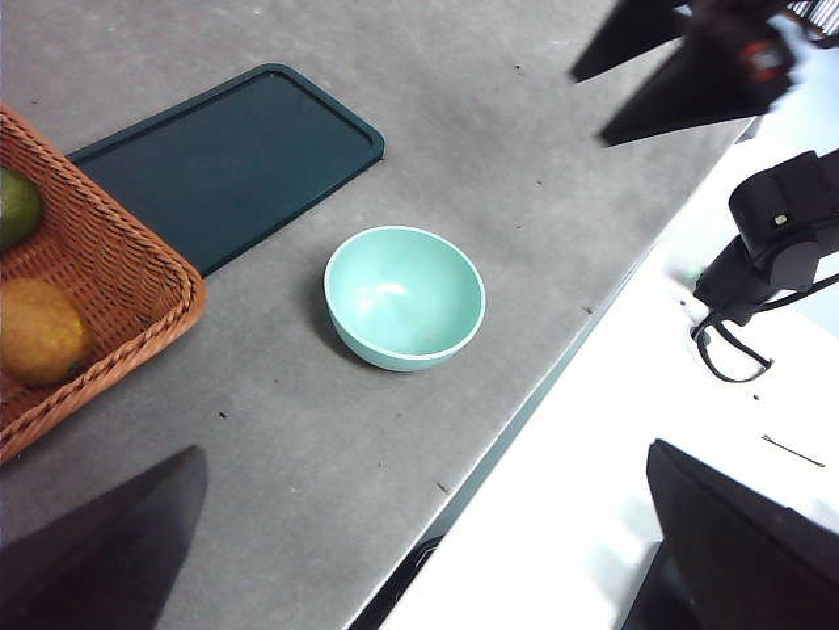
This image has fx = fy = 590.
tool tip to the bowl at pixel x=407, y=301, distance please
Give it in cm. Use a full sentence.
The gap between the jaw tips and the bowl at pixel x=407, y=301 is about 36.8cm.

tool tip to the woven basket at pixel x=138, y=294, distance please
Give it in cm. Use a full sentence.
The gap between the jaw tips and the woven basket at pixel x=138, y=294 is about 35.7cm.

